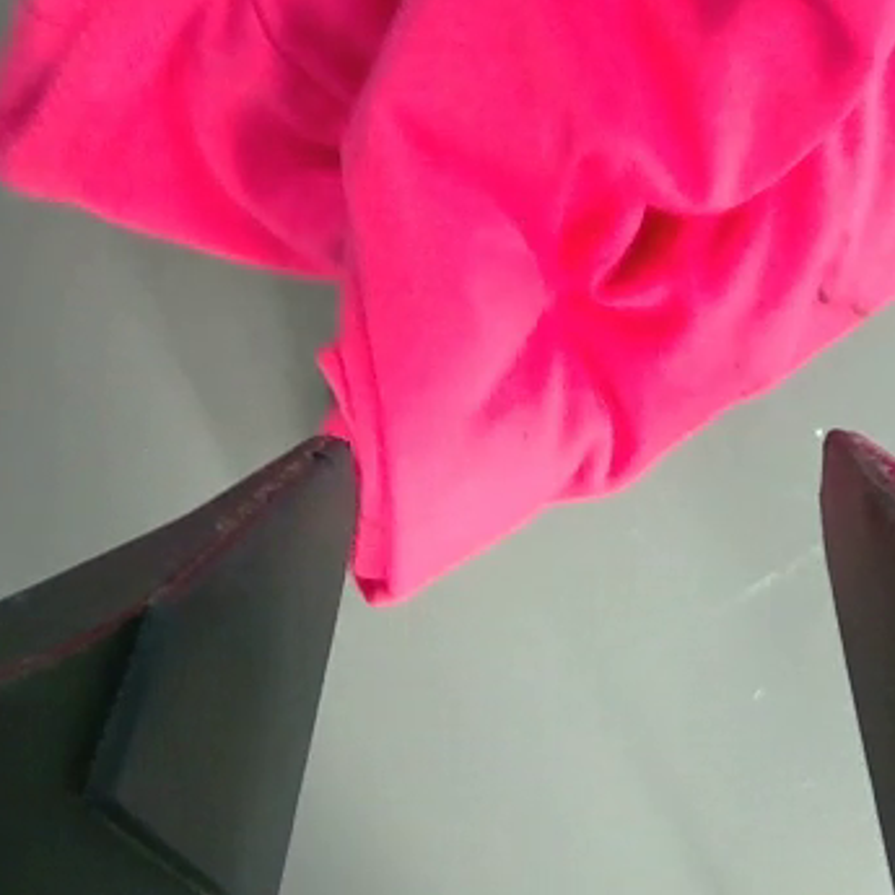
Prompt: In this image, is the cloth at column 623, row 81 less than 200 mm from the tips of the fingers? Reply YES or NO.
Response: YES.

